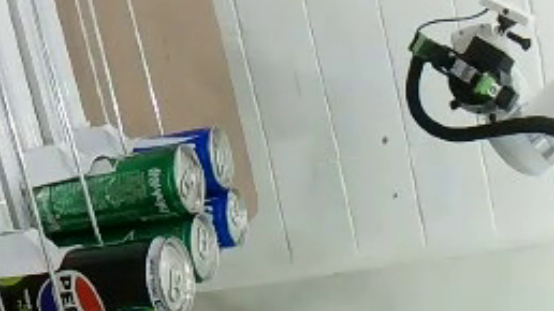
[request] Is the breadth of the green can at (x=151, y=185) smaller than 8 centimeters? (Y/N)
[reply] Y
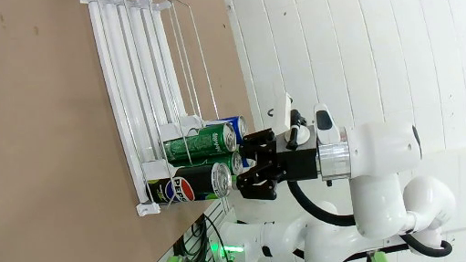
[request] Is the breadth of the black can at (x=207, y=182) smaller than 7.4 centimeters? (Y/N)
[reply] Y
